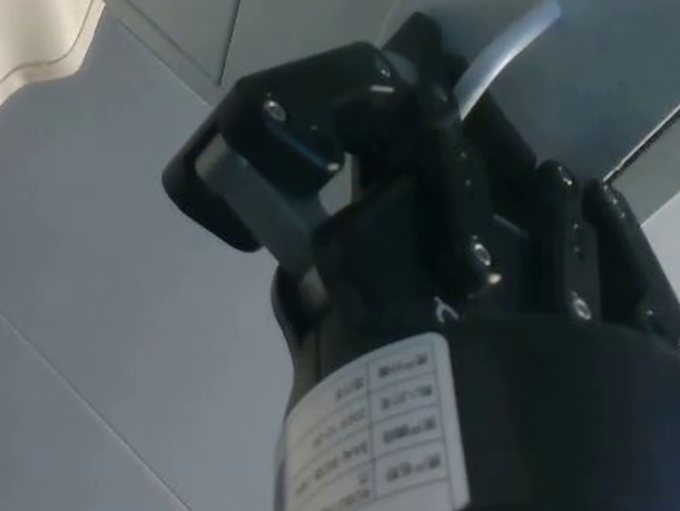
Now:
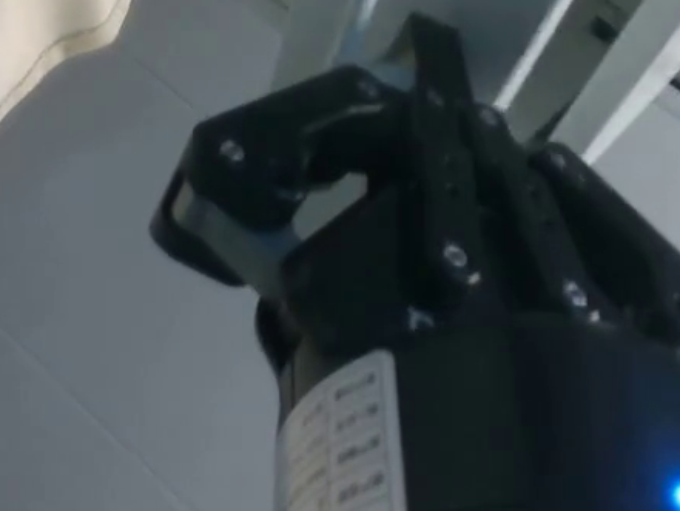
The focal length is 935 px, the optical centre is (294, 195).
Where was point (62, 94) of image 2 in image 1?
hidden
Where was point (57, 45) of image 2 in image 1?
[17, 72]
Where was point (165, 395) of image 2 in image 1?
[144, 368]
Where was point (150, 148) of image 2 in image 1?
[137, 117]
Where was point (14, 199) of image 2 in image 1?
out of view
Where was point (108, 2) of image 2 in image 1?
[70, 32]
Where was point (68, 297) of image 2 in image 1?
[50, 264]
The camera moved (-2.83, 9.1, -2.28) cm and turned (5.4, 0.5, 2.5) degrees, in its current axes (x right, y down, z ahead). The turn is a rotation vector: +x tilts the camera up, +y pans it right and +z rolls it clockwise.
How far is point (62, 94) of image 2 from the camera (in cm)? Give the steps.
Same point in image 1: hidden, so can't triangulate
Depth by eye: about 137.0 cm
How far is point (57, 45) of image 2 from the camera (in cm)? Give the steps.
Same point in image 1: (17, 72)
Lens distortion: small
With the camera's turn undone = (17, 72) rotated by (-5.4, -0.5, -2.5) degrees = (7, 173)
Parallax in y = 173 - 45 = 128 px
Pixels from centre = 173 - 195 = -22 px
Depth = (focal length * move down - pixels from centre * move ahead) / parallax = (935 * 9.1 - (-22) * (-2.28)) / 128 = (8508.5 - 50.16) / 128 = 8458.34 / 128 = 66.1 cm
